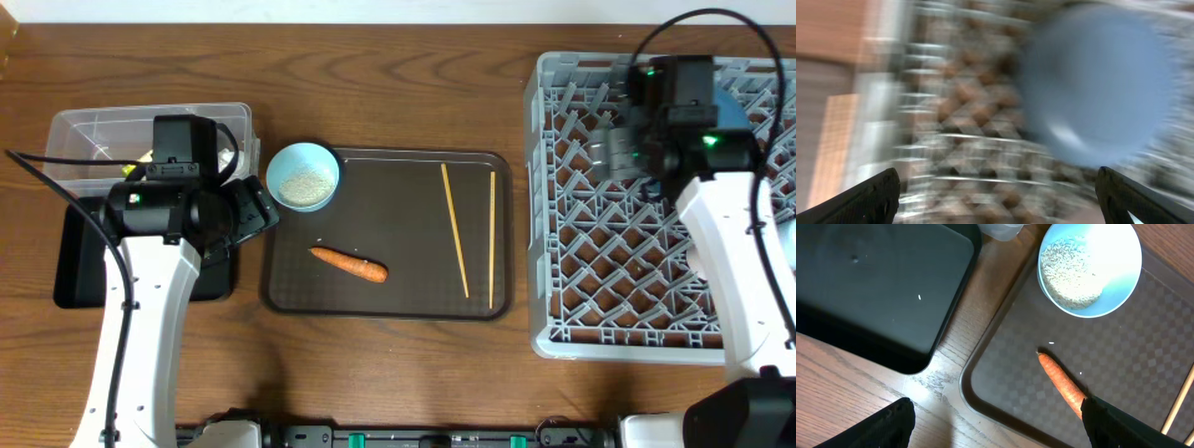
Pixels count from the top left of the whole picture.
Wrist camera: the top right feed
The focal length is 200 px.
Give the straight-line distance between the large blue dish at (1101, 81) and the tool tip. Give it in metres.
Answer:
About 0.171 m.
